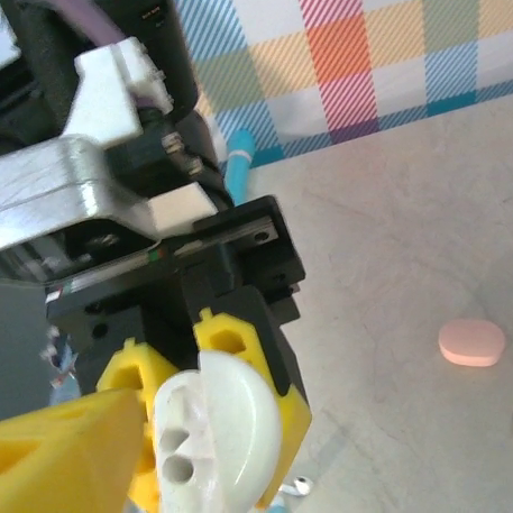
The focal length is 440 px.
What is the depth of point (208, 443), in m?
0.127
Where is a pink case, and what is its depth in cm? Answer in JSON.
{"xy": [472, 344], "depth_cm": 40.6}
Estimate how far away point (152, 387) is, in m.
0.143
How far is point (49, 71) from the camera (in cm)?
15.8
